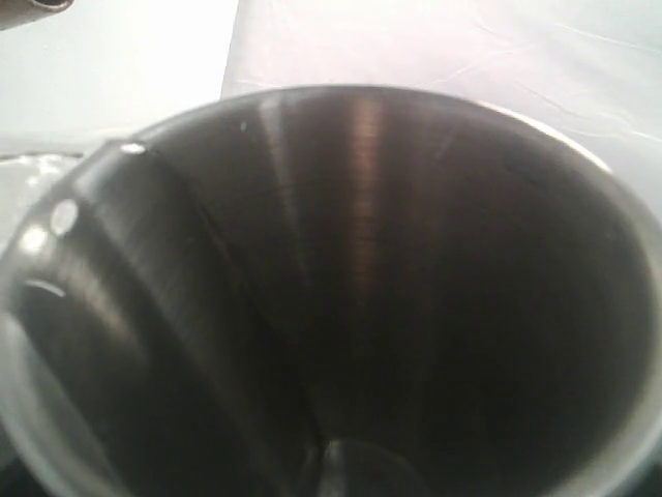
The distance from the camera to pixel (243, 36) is 31.8 inches.
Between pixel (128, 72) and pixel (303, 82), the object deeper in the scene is pixel (303, 82).
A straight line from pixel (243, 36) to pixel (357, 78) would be 8.8 inches long.
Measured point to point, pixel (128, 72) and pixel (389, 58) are 14.3 inches apart.
